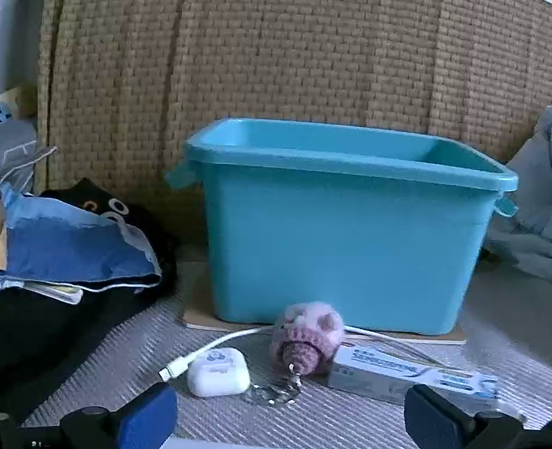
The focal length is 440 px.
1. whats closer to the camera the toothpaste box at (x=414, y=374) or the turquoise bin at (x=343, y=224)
the toothpaste box
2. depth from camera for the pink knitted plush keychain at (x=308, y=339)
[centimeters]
29.6cm
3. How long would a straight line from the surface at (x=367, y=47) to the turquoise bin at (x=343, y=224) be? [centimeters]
31.9cm
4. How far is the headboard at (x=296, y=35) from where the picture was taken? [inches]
20.9in
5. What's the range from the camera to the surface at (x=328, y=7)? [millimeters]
523mm
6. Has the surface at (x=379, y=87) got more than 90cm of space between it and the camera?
no
